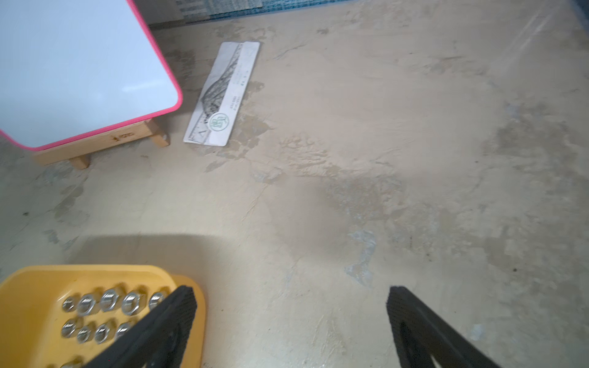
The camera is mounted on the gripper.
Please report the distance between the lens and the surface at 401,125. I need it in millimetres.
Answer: 289mm
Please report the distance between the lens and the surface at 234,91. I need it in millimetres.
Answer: 360mm
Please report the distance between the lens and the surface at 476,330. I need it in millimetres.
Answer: 200mm
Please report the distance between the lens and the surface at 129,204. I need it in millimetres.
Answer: 324mm
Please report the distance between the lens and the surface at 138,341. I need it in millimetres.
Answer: 65mm
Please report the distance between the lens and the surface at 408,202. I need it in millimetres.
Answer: 253mm
